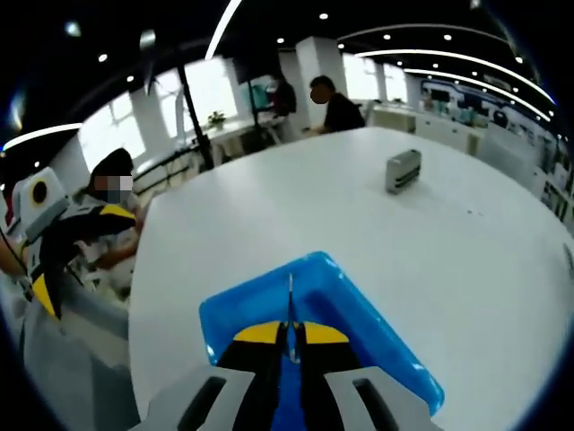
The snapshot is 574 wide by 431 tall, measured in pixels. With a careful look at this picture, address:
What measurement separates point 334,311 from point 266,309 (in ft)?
0.219

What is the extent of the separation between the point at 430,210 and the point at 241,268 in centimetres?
32.8

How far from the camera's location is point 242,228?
313 mm

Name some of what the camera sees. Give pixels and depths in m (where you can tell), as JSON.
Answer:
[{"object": "tweezers", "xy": [291, 301]}, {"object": "blue container", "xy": [378, 335], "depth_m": 0.112}]

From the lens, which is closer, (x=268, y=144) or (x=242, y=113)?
(x=268, y=144)

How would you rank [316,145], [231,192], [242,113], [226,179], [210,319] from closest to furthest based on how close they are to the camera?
[210,319]
[231,192]
[226,179]
[316,145]
[242,113]

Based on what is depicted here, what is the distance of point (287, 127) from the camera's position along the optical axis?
201.9 cm

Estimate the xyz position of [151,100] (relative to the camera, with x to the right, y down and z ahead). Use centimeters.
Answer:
(-272.6, -254.3, 232.3)

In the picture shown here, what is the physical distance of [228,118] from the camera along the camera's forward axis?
336.6 cm

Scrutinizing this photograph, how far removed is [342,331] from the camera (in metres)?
0.153

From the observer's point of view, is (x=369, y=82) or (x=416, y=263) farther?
(x=369, y=82)

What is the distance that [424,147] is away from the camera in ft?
1.854

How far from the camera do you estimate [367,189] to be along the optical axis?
1.167 ft

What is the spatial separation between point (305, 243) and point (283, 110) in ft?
6.959

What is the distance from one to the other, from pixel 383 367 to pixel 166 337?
0.761ft

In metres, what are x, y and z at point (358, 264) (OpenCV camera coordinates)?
(0.084, 0.043, 0.219)

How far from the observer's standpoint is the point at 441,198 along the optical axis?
29.3 cm

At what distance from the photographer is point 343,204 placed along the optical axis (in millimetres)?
324
